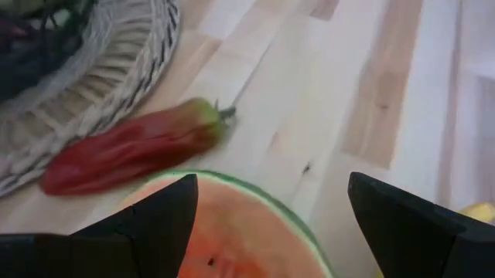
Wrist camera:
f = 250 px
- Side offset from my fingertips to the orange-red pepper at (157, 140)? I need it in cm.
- 7.1 centimetres to the left
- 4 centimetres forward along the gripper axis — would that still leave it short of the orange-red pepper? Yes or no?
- yes
